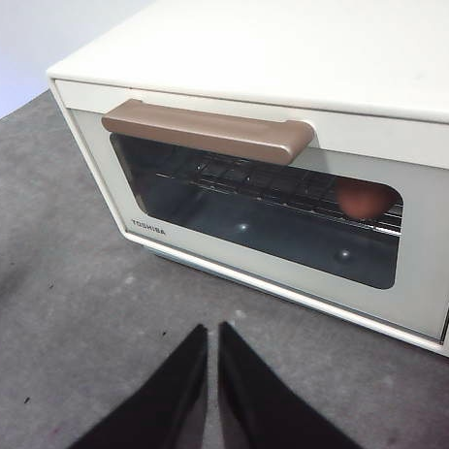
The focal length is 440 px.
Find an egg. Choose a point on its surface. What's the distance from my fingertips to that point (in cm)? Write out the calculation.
Where the fingertips would meet: pixel (213, 336), depth ~ 12.3 cm
Egg: pixel (363, 199), depth ~ 25.2 cm
Forward = object depth - fingertip depth = 25.2 - 12.3 = 12.9 cm
Right of the fingertips ~ 8.7 cm
Down from the fingertips ~ -4.8 cm
Distance = sqrt(forward**2 + right**2 + down**2) = sqrt(12.9**2 + 8.7**2 + (-4.8)**2) = 16.3 cm
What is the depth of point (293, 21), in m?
0.297
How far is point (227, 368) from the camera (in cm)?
9.5
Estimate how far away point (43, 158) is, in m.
0.659
